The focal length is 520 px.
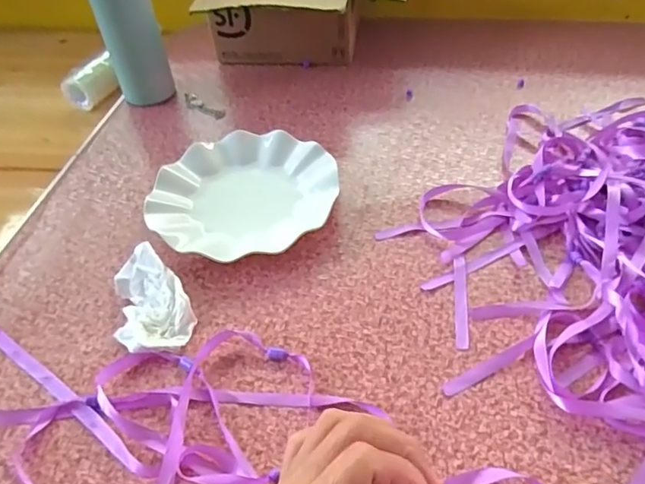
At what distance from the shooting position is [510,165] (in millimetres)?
546

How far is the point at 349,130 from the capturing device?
608 mm

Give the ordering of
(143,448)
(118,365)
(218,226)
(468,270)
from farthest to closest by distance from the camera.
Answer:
1. (218,226)
2. (468,270)
3. (118,365)
4. (143,448)

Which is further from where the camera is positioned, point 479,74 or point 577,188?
point 479,74

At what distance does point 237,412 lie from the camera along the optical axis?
382mm

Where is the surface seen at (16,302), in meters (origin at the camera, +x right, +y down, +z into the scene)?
(-0.263, 0.051, 0.460)

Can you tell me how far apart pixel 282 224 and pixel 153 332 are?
149 mm

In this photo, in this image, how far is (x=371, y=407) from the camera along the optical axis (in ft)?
1.235

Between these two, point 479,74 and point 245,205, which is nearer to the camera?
point 245,205

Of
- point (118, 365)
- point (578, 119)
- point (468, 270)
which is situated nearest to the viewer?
point (118, 365)

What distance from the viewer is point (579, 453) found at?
34.4cm

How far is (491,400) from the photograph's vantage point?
374 millimetres

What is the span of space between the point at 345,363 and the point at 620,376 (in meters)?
0.197

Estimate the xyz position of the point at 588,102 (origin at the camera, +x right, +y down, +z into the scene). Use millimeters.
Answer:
(330, -173, 616)

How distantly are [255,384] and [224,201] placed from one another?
0.667 ft

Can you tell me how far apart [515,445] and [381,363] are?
0.107m

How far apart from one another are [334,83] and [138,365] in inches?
17.31

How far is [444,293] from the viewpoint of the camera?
439mm

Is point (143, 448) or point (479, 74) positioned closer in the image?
point (143, 448)

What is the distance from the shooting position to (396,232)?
491 millimetres

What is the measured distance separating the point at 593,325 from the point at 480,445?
5.31 inches

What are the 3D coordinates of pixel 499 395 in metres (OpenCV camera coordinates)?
(0.128, 0.110, 0.375)

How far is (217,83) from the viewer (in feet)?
2.296
